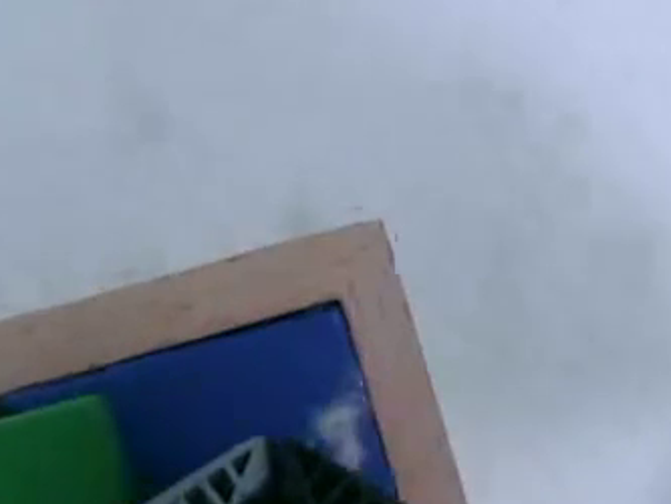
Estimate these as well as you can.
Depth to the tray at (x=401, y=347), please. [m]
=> Roughly 0.129 m
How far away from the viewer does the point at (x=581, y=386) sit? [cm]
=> Roughly 14.2 cm
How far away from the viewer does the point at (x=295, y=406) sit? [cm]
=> Roughly 12.5 cm
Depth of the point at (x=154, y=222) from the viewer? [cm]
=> Roughly 13.6 cm
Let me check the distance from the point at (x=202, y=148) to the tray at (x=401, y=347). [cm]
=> Roughly 4.3 cm
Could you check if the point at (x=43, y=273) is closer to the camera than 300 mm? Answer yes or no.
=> Yes
